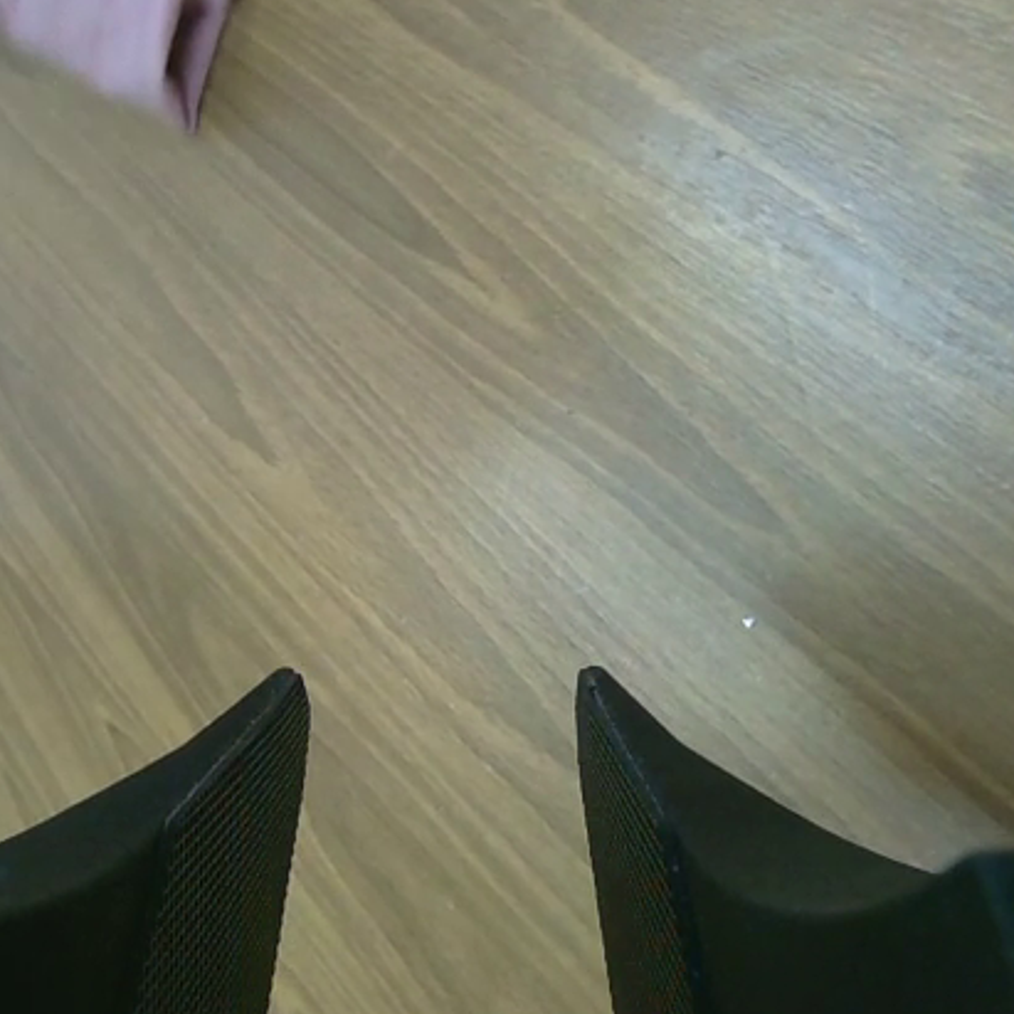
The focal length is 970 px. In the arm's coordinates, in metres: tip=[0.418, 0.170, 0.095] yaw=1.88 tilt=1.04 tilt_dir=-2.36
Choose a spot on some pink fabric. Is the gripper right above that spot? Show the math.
Pink fabric: pixel (136, 28)
Going straight down, the gripper lands at: (669, 653)
Offset right in the image ≈ -0.164 m
Offset up in the image ≈ 0.186 m
Image right, in the arm's axes = (cos(yaw), sin(yaw)) = (cos(1.88), sin(1.88)) = (-0.304, 0.953)
Image up, in the arm's axes = (-sin(yaw), cos(yaw)) = (-0.953, -0.304)
Move = offset right · image right + offset up · image up = -0.164 · (-0.304, 0.953) + 0.186 · (-0.953, -0.304) = (-0.127, -0.213) m
New position = tip + move = (0.418, 0.170) + (-0.127, -0.213) = (0.291, -0.043) m
Length of the move = √((-0.127)² + (-0.213)²) = 0.248 m
Lined up (within 0.02 m)? 0.248 ≥ 0.02, so no
